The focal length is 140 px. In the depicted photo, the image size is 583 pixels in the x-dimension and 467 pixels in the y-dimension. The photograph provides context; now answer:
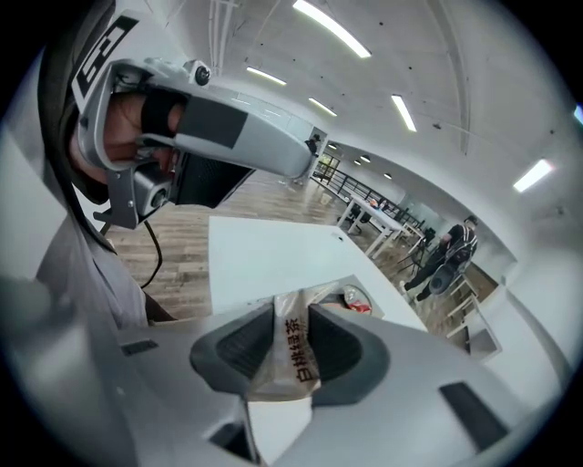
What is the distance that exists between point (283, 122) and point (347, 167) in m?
3.126

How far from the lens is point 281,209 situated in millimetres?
2437

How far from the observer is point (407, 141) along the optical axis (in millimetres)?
2877

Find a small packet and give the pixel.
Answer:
(296, 357)

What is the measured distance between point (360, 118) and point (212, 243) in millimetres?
6097

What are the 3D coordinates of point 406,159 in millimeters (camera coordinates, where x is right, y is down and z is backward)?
(3376, -2289, -3063)

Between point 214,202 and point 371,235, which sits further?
point 371,235

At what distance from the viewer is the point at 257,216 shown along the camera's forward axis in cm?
192.8

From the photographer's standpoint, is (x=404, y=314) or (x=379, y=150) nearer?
(x=404, y=314)

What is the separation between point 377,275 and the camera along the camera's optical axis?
0.470 m

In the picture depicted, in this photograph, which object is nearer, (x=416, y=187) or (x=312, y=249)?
(x=312, y=249)

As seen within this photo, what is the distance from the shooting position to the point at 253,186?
109.94 inches

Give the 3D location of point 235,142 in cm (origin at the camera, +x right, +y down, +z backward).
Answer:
(-3.7, -6.0, -7.5)

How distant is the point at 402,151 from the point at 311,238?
488.1cm

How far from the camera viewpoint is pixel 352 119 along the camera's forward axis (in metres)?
4.011

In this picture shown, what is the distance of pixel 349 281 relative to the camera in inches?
10.98

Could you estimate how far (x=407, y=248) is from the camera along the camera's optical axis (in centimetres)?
379.7

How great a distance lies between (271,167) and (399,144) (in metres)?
5.236
